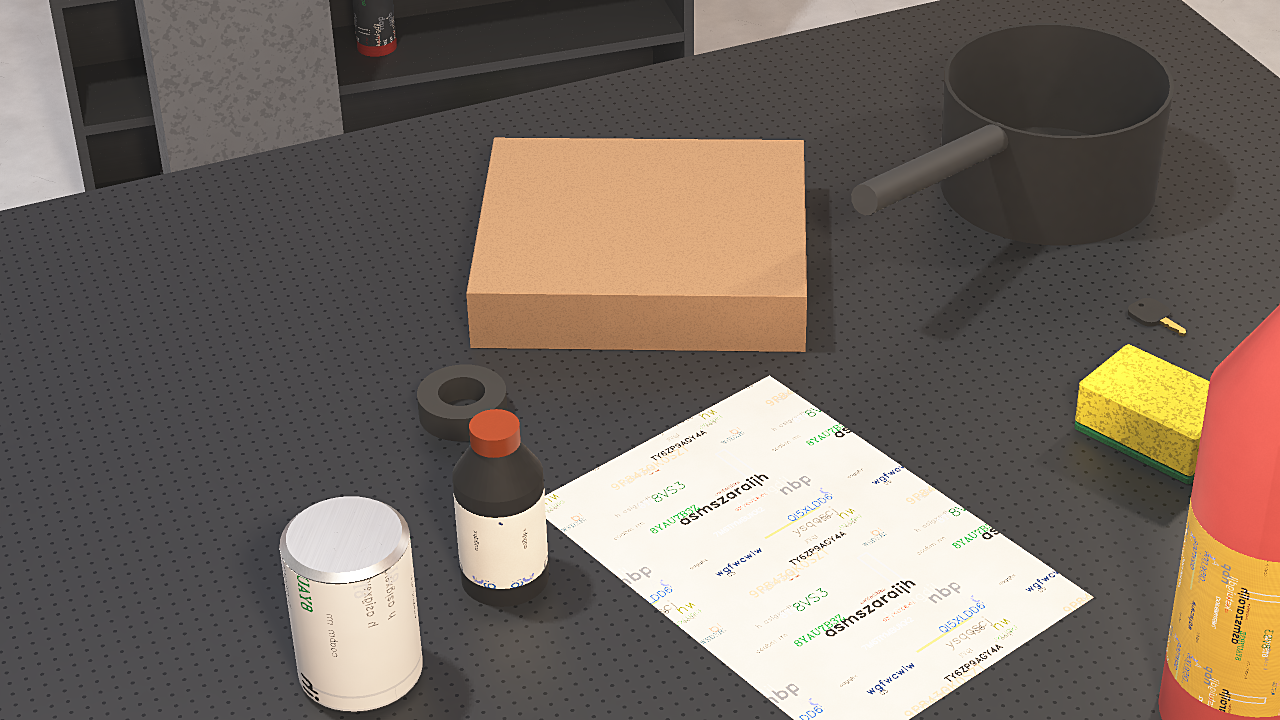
<question>How wide must the gripper open to fit around the box at (641, 246)?</question>
<answer>0.8 feet</answer>
<question>Estimate the distance between the camera and the can.</question>
<answer>4.4 feet</answer>
